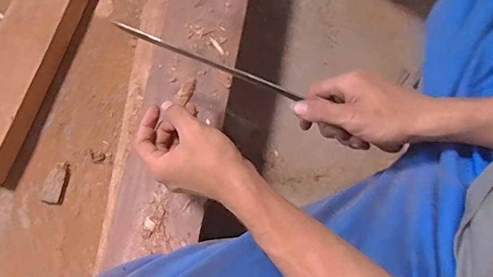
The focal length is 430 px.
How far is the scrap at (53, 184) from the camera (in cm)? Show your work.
Edge pixels: (64, 162), (50, 205)
Actual span: about 7.6 cm
Apparent span = sqrt((64 - 50)^2 + (205 - 162)^2) = 45 px
Depth = focal length * actual span / apparent span = 430 * 7.6 / 45 = 72.6 cm
